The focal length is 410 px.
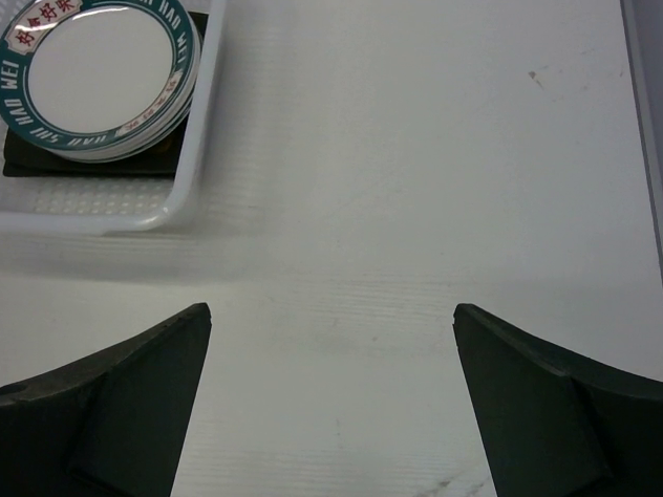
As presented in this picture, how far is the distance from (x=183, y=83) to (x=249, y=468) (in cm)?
35.8

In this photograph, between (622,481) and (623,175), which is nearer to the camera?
(622,481)

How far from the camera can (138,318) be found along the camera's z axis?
1.306ft

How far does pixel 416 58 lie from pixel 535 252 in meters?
0.25

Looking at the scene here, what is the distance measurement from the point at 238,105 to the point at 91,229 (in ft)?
0.71

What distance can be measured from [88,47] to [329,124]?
0.27 meters

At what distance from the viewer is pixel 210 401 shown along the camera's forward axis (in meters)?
0.37

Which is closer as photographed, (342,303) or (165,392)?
(165,392)

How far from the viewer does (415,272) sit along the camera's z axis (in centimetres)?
39.1

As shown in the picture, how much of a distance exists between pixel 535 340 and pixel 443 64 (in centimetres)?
42.5

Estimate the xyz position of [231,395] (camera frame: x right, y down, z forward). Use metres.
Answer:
(-0.091, 0.134, 0.372)

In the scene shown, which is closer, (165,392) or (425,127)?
(165,392)

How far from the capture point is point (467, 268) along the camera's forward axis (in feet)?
1.27

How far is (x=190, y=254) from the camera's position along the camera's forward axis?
0.41m

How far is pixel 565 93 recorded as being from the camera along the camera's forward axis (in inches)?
17.16

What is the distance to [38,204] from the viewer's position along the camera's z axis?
43.2cm

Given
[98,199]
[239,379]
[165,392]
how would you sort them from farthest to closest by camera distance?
[98,199], [239,379], [165,392]

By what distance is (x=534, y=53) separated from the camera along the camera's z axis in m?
0.45

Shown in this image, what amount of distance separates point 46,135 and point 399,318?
1.224ft

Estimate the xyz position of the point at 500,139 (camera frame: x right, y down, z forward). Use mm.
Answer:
(176, -113, 425)

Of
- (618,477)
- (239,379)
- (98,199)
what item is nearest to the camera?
(618,477)

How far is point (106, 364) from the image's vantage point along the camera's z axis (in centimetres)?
9.1

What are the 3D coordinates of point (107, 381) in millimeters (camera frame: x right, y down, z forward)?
(-45, 27, 83)
